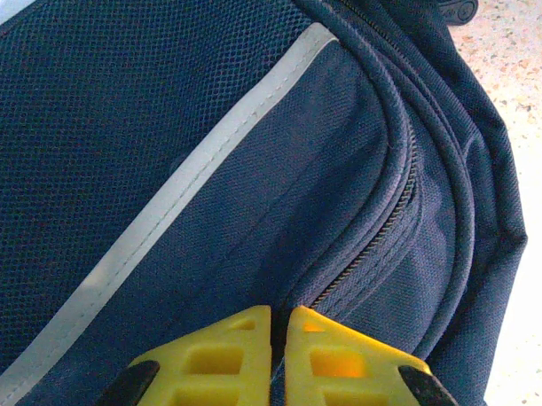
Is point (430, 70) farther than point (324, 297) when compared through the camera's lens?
Yes

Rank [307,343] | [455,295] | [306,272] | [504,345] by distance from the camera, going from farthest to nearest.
[504,345] → [455,295] → [306,272] → [307,343]

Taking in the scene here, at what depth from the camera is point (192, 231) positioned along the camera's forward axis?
10.7 centimetres

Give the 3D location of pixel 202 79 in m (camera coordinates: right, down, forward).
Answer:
(-0.021, -0.038, 0.107)

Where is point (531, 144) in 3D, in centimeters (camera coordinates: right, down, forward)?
(12.8, -2.9, 16.7)

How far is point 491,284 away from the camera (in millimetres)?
140

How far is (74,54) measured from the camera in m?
0.11

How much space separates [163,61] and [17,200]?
0.06 metres

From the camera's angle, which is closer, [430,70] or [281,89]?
[281,89]

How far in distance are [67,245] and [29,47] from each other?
6.1cm

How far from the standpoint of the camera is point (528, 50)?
0.17 m

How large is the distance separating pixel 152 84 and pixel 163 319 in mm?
74

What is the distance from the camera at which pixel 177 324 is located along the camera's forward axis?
108 mm

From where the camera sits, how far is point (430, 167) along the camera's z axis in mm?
130

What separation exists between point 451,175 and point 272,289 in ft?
0.28

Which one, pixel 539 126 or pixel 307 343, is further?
pixel 539 126

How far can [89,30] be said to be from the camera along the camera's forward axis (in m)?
0.11

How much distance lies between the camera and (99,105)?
0.353 ft

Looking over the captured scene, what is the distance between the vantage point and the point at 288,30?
10.6cm

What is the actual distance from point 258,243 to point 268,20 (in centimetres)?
6.9

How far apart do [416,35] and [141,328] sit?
0.16 meters

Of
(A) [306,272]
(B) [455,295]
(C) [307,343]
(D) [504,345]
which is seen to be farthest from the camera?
(D) [504,345]

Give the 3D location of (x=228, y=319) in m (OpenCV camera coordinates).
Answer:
(-0.010, 0.027, 0.081)
